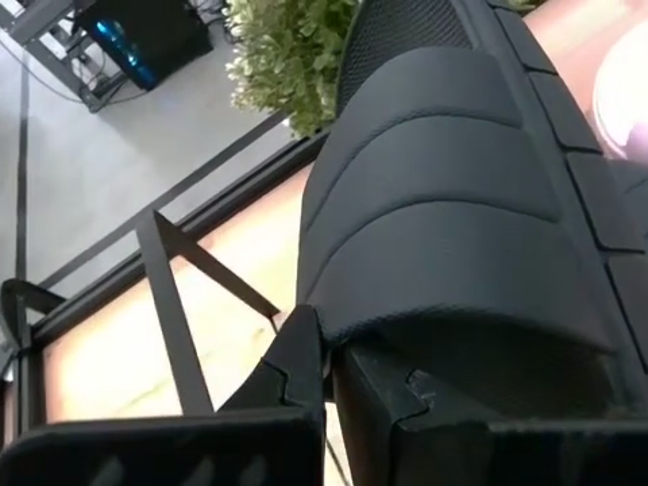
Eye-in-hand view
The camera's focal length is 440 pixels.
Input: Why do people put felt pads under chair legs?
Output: The pads help keep the chair from scratching the floor and make it quieter to move.
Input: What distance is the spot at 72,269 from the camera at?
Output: It's about 181.8 centimetres away.
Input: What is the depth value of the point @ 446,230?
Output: Looks like 8.2 centimetres.
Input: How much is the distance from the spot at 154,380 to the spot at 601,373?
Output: Roughly 35.8 centimetres in a straight line.
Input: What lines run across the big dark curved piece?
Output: Curved grooves run across it, dividing it into bands.
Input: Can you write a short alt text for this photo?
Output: A tilted close-up of a dark, ridged curved object near a gripper, with greenery and a black metal frame behind it.
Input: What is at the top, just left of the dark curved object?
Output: A leafy green plant
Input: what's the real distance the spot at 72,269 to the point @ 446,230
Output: ~207.1 centimetres
